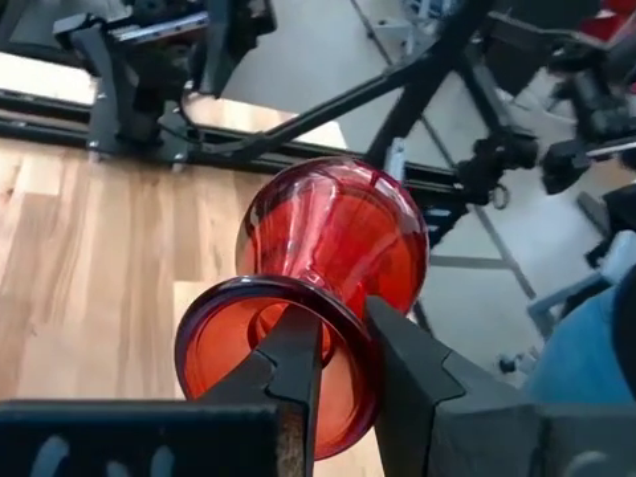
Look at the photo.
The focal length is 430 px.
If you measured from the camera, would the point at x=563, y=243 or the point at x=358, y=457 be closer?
the point at x=358, y=457

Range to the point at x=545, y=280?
approximately 234.2 cm

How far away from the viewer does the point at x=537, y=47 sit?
approximately 68.4 cm

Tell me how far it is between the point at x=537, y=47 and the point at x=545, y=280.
approximately 195.0 cm

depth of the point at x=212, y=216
approximately 57.0 cm

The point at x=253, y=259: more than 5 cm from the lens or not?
yes

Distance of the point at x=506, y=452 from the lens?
approximately 4.4 cm

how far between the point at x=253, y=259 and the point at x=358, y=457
approximately 38.1 cm

